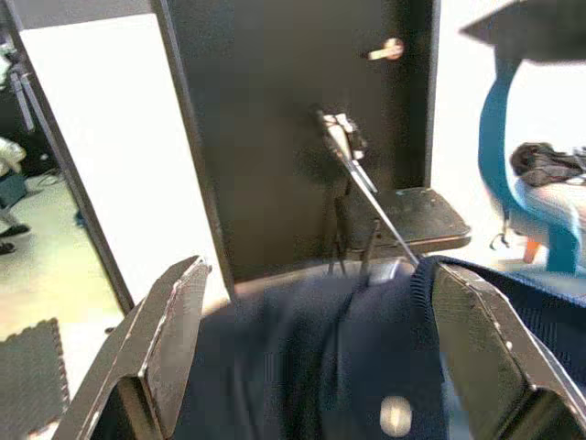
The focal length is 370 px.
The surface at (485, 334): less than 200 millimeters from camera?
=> Yes
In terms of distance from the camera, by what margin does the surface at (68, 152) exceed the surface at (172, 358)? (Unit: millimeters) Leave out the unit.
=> 882
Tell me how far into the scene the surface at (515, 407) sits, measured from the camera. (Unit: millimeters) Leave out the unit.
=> 70
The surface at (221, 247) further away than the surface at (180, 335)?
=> Yes
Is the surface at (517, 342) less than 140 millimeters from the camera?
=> Yes
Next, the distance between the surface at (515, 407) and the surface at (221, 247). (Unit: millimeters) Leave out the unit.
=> 1134
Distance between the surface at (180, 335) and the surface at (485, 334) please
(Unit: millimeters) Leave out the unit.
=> 67
